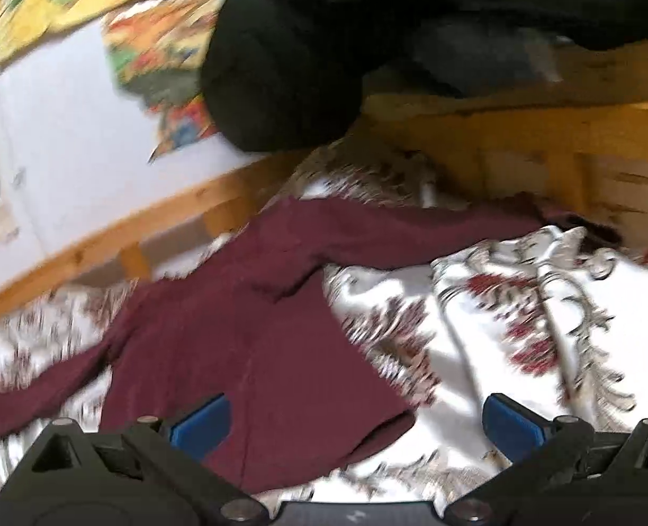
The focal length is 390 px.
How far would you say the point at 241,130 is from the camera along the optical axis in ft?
1.818

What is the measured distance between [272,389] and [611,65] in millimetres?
487

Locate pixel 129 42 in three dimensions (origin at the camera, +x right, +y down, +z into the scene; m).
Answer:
(-0.426, -0.484, 0.680)

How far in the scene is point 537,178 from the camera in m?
0.446

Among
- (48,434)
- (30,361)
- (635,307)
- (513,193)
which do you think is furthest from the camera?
(30,361)

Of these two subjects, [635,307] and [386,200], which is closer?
[635,307]

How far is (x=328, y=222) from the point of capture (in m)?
0.585

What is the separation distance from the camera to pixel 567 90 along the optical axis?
1.099ft

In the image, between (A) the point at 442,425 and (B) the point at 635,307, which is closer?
(B) the point at 635,307

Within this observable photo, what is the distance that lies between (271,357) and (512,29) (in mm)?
437

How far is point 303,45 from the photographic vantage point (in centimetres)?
46.2

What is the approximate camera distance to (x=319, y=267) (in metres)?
0.554

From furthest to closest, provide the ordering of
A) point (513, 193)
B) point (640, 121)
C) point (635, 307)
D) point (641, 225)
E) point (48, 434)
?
point (513, 193), point (641, 225), point (640, 121), point (635, 307), point (48, 434)

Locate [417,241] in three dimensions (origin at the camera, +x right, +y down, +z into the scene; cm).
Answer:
(11.9, -2.8, 49.4)

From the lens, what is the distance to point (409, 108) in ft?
2.039

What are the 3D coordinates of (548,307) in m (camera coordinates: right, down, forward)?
(0.170, 0.031, 0.263)

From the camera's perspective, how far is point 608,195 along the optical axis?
35.3cm

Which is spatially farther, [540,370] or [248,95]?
[248,95]

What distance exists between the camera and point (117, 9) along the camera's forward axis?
64.5cm

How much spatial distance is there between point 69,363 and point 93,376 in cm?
6.6

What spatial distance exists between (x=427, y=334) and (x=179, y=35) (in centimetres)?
78.6

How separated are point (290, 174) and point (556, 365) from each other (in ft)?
2.154

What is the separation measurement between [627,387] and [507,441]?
0.171 m
